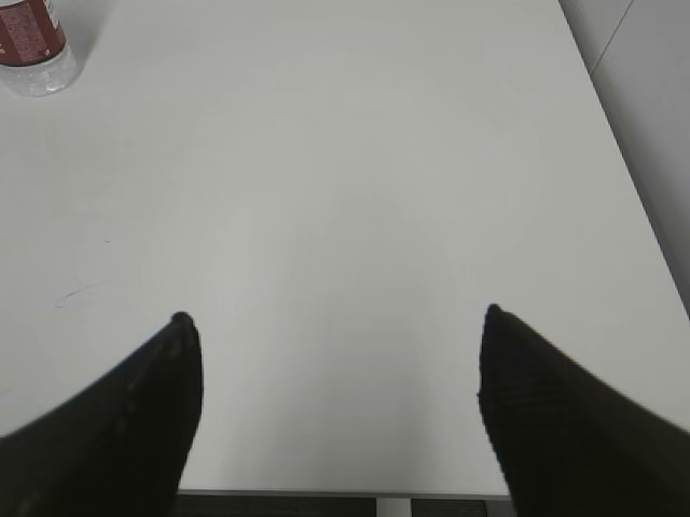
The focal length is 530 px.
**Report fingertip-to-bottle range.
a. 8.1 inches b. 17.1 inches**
b. 17.1 inches

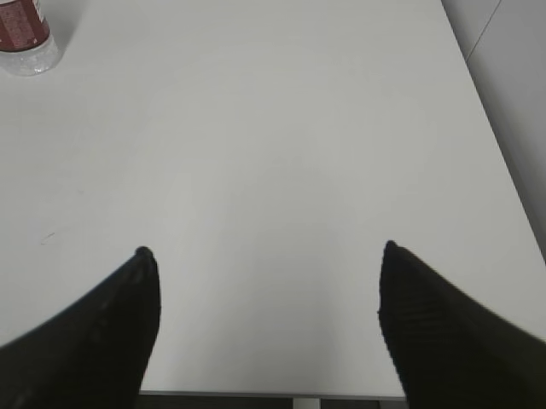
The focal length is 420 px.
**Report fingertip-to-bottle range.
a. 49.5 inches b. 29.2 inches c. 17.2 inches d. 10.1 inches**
c. 17.2 inches

